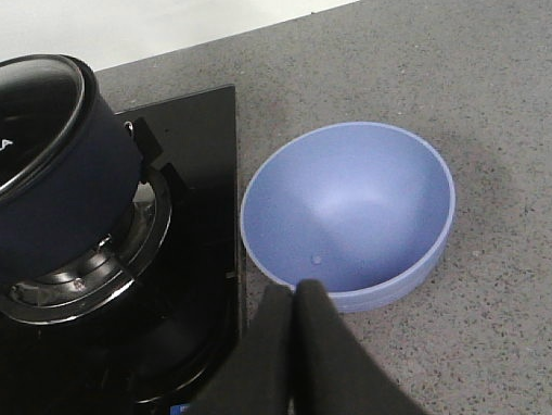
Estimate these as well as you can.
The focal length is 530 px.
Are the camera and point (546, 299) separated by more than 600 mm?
No
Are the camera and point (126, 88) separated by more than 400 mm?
Yes
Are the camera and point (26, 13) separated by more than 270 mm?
Yes
